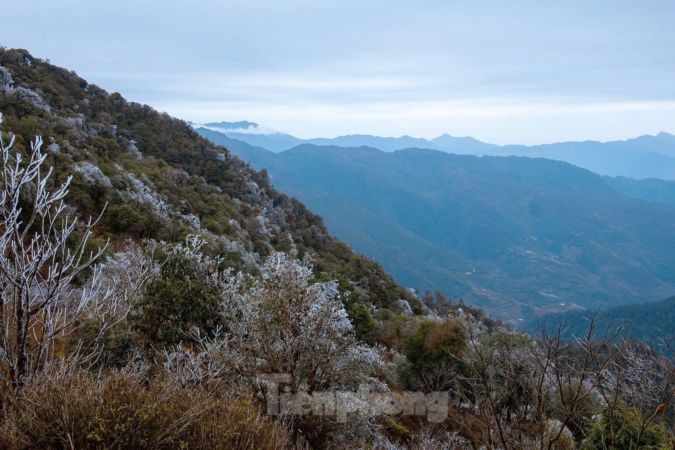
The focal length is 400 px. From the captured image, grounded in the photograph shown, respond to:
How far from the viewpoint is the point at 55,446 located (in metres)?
4.67

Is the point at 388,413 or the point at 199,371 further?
the point at 388,413

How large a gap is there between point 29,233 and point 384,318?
2344cm

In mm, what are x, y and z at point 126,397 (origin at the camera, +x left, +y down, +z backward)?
(2651, 2175, -4973)

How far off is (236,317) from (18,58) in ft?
184

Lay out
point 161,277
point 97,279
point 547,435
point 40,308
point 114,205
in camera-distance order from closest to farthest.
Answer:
1. point 40,308
2. point 97,279
3. point 547,435
4. point 161,277
5. point 114,205

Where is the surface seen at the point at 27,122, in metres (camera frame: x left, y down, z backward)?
(24.22, -8.04, -30.89)

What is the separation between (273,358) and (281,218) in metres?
47.0

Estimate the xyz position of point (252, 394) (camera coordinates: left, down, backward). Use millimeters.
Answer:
(1849, 3702, -8633)

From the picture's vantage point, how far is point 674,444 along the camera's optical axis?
15.5 feet

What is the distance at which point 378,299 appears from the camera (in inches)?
1560

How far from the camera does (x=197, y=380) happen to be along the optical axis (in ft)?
29.8

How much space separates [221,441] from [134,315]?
8.10 metres

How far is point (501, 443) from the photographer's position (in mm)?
6000

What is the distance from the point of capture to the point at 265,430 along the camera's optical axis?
19.3 ft

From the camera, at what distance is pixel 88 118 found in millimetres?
46875

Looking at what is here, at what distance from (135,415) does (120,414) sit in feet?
0.89

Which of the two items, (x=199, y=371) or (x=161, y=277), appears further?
(x=161, y=277)

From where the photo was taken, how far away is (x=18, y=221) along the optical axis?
70.5 feet

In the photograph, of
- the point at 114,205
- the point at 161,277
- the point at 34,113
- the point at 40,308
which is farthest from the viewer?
the point at 34,113

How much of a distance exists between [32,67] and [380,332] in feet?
179

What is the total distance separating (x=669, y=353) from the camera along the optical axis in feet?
65.8
